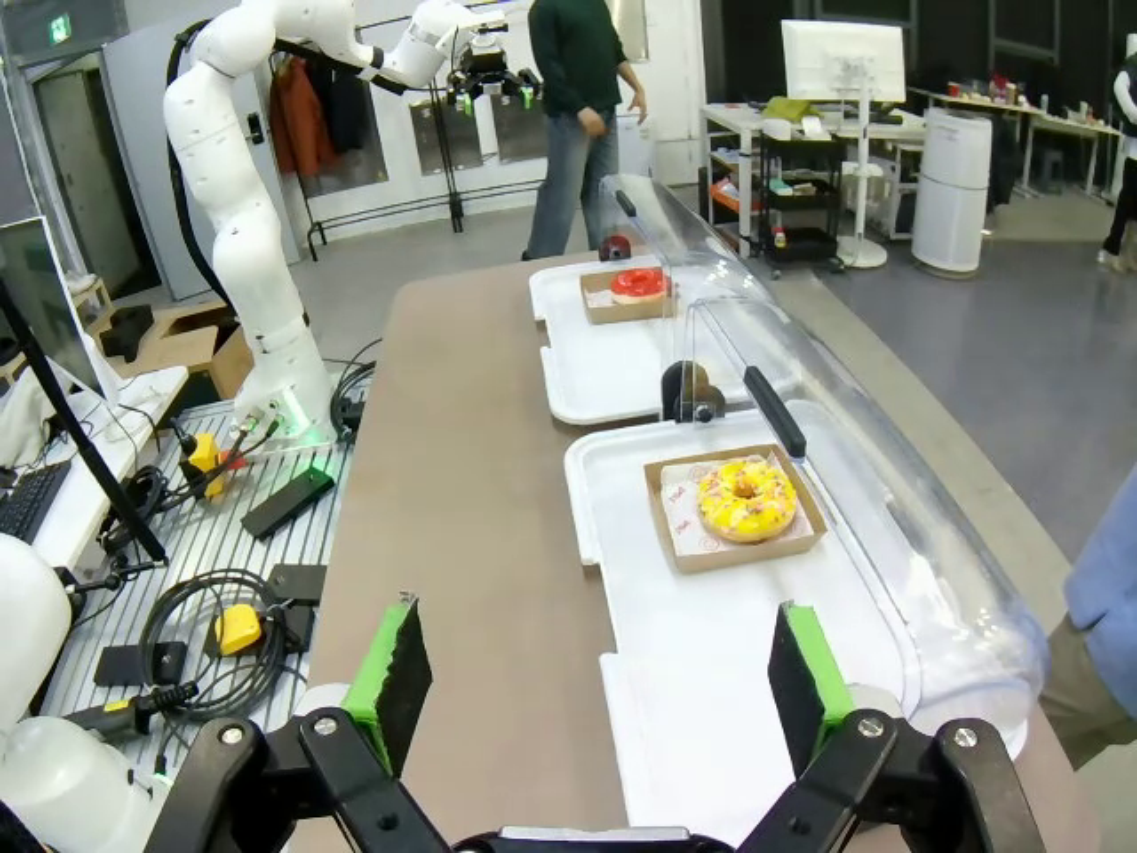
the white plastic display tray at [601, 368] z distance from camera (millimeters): 838
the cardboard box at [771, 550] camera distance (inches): 21.6
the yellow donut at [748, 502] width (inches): 3.6
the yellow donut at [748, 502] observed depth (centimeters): 57.4
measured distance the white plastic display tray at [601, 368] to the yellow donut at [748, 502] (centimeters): 32.7
